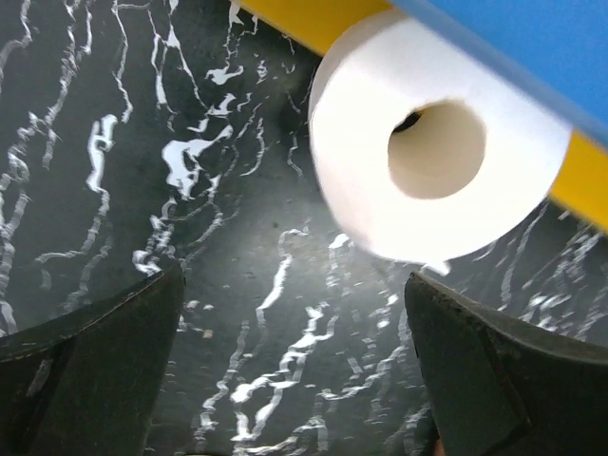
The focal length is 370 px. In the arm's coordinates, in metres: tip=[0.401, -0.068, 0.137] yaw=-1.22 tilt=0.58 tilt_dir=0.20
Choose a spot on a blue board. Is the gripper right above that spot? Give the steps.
Blue board: pixel (545, 45)
Going straight down, the gripper lands at: (279, 207)
Offset right in the picture: about 0.069 m
Offset up in the picture: about 0.081 m
Picture right, in the arm's axes = (cos(yaw), sin(yaw)) = (cos(-1.22), sin(-1.22)) = (0.344, -0.939)
Picture up, in the arm's axes = (-sin(yaw), cos(yaw)) = (0.939, 0.344)
Move = offset right * picture right + offset up * picture up = 0.069 * (0.344, -0.939) + 0.081 * (0.939, 0.344) = (0.100, -0.037) m
New position = tip + move = (0.401, -0.068) + (0.100, -0.037) = (0.501, -0.105) m
Length of the move = sqrt(0.100^2 + (-0.037)^2) = 0.107 m
Lined up (within 0.02 m)? 0.107 >= 0.02, so no
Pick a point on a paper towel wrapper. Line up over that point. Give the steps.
Paper towel wrapper: pixel (429, 192)
Going straight down, the gripper lands at: (279, 207)
Offset right in the picture: about 0.059 m
Offset up in the picture: about 0.031 m
Picture right, in the arm's axes = (cos(yaw), sin(yaw)) = (cos(-1.22), sin(-1.22)) = (0.344, -0.939)
Picture up, in the arm's axes = (-sin(yaw), cos(yaw)) = (0.939, 0.344)
Move = offset right * picture right + offset up * picture up = 0.059 * (0.344, -0.939) + 0.031 * (0.939, 0.344) = (0.049, -0.045) m
New position = tip + move = (0.401, -0.068) + (0.049, -0.045) = (0.450, -0.113) m
Length of the move = sqrt(0.049^2 + (-0.045)^2) = 0.067 m
Already lined up (within 0.02 m)? 0.067 >= 0.02, so no
